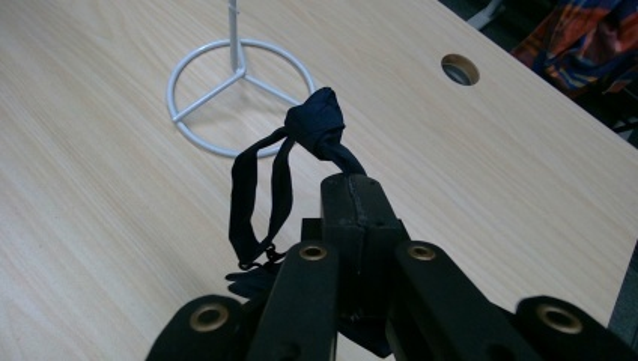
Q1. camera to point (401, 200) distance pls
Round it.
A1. 29 cm

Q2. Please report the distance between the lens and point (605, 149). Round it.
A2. 38 cm

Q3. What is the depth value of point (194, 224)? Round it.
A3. 25 cm

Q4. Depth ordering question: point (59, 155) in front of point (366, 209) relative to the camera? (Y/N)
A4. N

